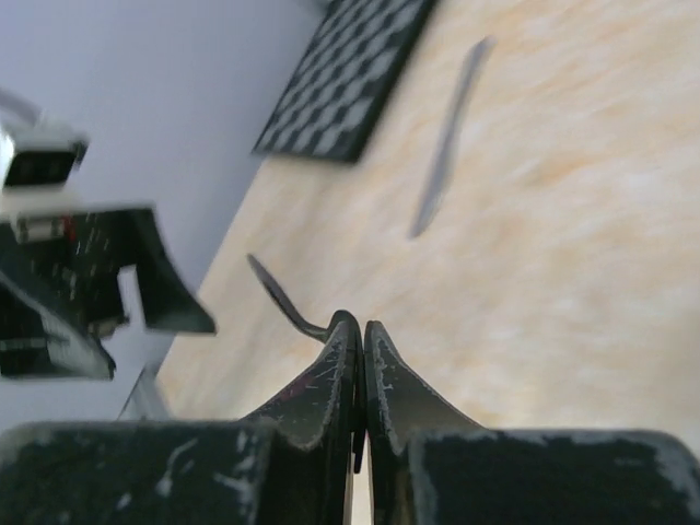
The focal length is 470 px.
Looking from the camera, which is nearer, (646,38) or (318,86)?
(646,38)

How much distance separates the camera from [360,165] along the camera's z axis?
0.58 meters

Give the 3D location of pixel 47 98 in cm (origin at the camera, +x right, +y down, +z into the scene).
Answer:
(-43.1, -23.3, 69.3)

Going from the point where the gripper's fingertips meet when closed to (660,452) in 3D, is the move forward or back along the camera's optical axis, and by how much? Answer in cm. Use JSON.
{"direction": "back", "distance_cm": 11.8}

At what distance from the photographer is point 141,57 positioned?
0.74 m

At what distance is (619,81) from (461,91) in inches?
6.73

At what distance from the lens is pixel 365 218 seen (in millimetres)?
531

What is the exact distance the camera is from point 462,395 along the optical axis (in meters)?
0.35

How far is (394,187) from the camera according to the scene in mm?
512

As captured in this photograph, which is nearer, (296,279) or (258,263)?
(296,279)

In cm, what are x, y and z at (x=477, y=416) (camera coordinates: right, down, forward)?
(9.2, 11.1, 33.5)

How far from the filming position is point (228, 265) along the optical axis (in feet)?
2.51

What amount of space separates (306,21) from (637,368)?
0.80m

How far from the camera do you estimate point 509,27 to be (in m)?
0.47

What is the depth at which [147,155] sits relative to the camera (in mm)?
775

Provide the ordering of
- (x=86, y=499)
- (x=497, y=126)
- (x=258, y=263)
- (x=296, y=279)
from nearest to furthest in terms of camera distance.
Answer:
(x=86, y=499), (x=497, y=126), (x=296, y=279), (x=258, y=263)

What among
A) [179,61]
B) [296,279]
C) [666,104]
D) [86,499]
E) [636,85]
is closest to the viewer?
[86,499]

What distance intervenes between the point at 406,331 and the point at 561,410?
156 mm

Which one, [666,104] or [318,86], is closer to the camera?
[666,104]

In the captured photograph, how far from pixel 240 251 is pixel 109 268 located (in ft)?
1.26

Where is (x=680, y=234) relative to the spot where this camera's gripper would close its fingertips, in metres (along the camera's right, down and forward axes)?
(0.198, -0.039, 0.127)

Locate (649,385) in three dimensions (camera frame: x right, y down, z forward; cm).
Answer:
(17.1, 7.0, 25.9)

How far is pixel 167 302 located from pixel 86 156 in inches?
19.40

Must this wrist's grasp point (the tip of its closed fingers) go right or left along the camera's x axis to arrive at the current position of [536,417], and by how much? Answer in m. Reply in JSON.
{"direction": "right", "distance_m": 0.118}

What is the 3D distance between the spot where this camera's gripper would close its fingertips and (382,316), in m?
0.30

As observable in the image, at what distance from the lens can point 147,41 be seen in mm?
736

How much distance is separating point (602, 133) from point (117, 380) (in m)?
0.84
